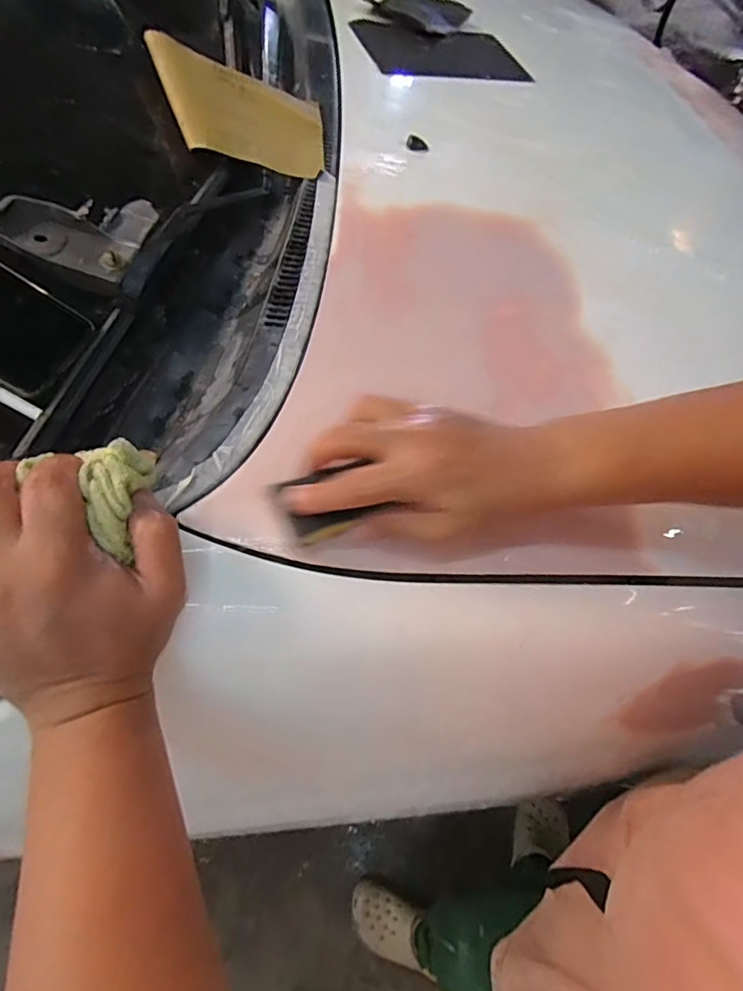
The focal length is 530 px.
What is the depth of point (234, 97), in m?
0.524
